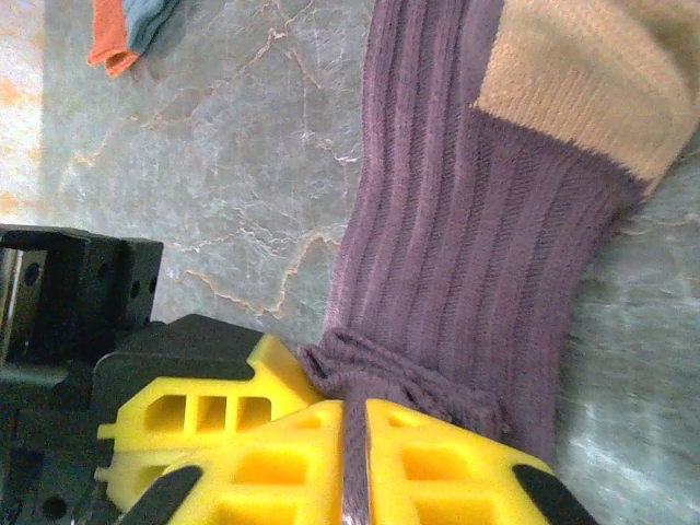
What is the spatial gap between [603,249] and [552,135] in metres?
0.03

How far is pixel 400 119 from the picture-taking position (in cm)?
13.1

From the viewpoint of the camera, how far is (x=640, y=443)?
100mm

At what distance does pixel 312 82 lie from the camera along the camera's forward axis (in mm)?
173

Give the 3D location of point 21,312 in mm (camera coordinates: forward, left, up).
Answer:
(109, 86, -14)

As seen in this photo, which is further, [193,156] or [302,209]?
[193,156]

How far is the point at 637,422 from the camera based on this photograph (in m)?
0.10

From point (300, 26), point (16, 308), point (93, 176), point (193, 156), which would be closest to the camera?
point (16, 308)

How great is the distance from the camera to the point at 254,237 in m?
0.21

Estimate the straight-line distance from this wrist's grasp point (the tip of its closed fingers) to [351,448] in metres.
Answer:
0.04

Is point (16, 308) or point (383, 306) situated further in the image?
point (383, 306)

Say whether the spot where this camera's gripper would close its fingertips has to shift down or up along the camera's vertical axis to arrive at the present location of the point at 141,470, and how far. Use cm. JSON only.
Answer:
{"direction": "down", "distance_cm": 2.1}

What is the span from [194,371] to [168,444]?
0.067 feet

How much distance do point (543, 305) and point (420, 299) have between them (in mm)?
34

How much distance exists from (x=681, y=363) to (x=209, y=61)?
24.0 centimetres

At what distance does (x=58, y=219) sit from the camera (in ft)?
1.56

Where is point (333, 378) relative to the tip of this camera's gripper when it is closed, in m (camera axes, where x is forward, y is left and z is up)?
(0.044, 0.007, -0.003)

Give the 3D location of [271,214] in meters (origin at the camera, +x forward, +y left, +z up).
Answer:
(0.196, 0.038, 0.020)

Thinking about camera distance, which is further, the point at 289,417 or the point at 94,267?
the point at 94,267

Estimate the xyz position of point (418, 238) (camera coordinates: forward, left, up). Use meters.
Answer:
(0.129, -0.019, 0.006)

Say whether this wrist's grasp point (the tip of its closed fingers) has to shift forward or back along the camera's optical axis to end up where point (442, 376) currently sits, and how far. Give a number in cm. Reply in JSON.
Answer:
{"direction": "forward", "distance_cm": 2.9}

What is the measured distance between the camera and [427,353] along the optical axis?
0.416 ft

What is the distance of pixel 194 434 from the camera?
114mm

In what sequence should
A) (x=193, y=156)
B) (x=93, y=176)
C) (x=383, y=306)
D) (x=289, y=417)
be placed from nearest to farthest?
(x=289, y=417) → (x=383, y=306) → (x=193, y=156) → (x=93, y=176)

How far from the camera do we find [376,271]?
0.14 metres

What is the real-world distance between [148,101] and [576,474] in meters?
0.31
